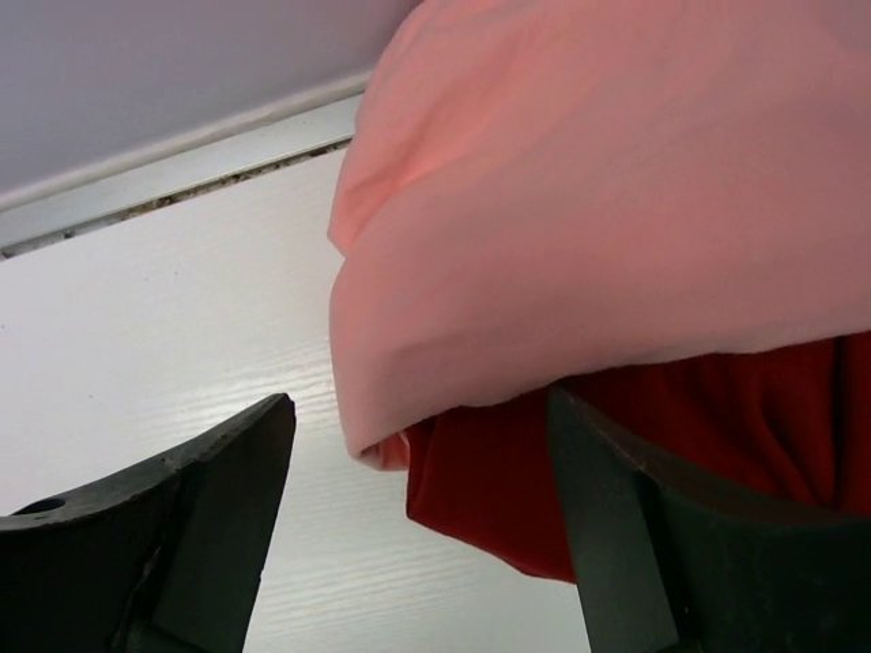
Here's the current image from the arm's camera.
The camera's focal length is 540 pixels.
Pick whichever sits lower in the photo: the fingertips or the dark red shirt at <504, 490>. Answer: The dark red shirt at <504, 490>.
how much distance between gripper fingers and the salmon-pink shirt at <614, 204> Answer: Approximately 0.08 metres.
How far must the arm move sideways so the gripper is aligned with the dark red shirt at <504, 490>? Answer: Right: 0.03 metres.
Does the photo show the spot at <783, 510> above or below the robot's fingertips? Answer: Below.
